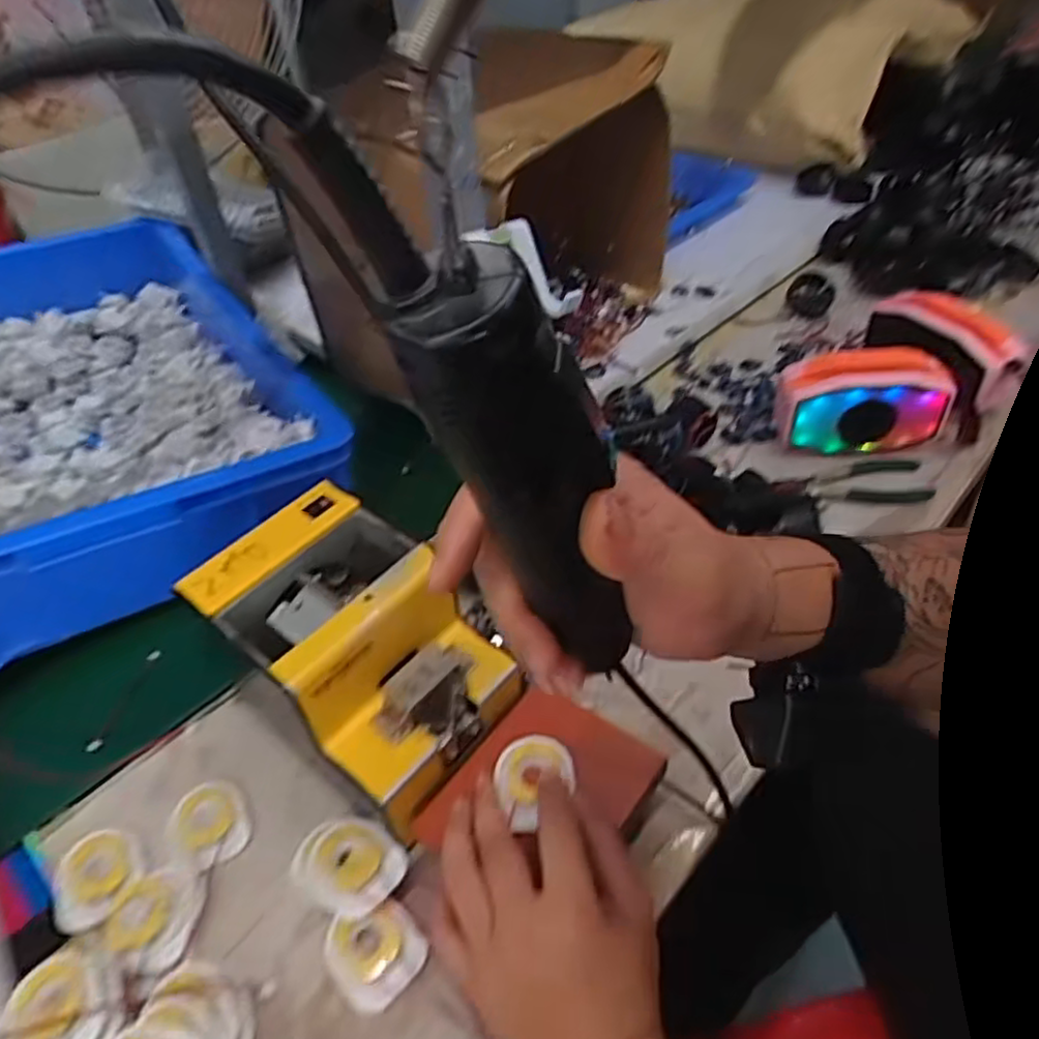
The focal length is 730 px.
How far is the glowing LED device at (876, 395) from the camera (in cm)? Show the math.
Edge pixels: (773, 406), (957, 393)
Actual size ≈ 17.5 cm
Apparent size = √((957 - 773)² + (406 - 393)²) = 184 px
Distance = focal length · actual size / apparent size = 730 · 17.5 / 184 = 69.4 cm
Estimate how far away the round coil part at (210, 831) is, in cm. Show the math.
Edge pixels: (172, 840), (247, 806)
Actual size ≈ 5.7 cm
Apparent size = √((247 - 172)² + (840 - 806)²) = 82 px
Distance = focal length · actual size / apparent size = 730 · 5.7 / 82 = 50.7 cm
